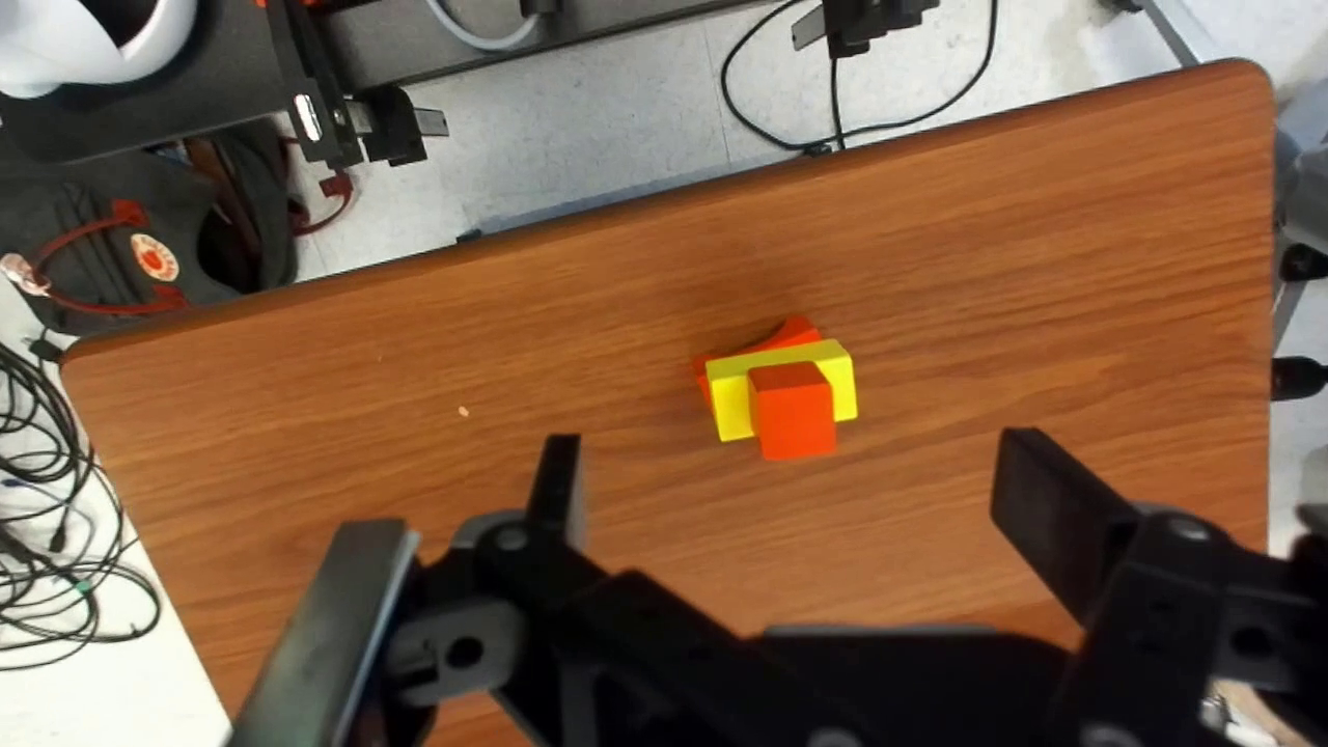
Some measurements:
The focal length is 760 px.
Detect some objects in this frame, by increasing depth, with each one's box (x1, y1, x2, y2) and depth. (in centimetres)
red-orange block: [748, 362, 836, 461], 30.2 cm
yellow rectangular block: [706, 339, 858, 442], 33.1 cm
black backpack: [0, 122, 301, 335], 93.8 cm
black cable: [0, 343, 162, 672], 126.8 cm

